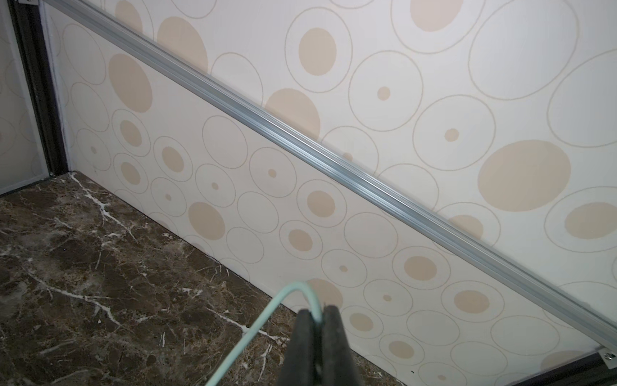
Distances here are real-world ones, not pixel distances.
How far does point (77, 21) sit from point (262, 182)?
41.2cm

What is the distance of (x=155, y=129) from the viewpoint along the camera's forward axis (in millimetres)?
535

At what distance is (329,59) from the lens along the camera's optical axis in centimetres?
34.6

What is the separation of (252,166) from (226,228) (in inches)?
7.77

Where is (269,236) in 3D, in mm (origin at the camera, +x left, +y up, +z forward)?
(89, -93, 574)

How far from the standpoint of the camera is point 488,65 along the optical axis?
0.285 m

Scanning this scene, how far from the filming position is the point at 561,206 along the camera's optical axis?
0.329 m

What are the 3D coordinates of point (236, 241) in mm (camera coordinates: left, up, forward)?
(177, -113, 620)

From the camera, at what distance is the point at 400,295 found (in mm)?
514

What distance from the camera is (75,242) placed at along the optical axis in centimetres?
56.2

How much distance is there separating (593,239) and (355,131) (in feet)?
1.220

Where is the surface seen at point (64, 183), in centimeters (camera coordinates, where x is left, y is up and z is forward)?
(62.1, 2.4, 64.5)

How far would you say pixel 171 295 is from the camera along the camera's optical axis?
0.565 m

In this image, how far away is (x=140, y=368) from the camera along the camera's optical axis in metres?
0.465

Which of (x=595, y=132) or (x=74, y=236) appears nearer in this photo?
(x=595, y=132)

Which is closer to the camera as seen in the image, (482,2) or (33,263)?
(482,2)

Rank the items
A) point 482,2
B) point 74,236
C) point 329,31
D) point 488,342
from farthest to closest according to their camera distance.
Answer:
1. point 74,236
2. point 488,342
3. point 329,31
4. point 482,2

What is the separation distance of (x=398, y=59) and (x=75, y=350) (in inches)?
27.07

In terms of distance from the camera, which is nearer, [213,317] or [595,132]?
[595,132]

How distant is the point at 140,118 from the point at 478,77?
62.9 cm

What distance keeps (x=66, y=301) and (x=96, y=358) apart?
12.5cm

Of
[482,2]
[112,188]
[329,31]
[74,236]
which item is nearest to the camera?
[482,2]

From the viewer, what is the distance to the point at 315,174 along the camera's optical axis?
0.451 meters
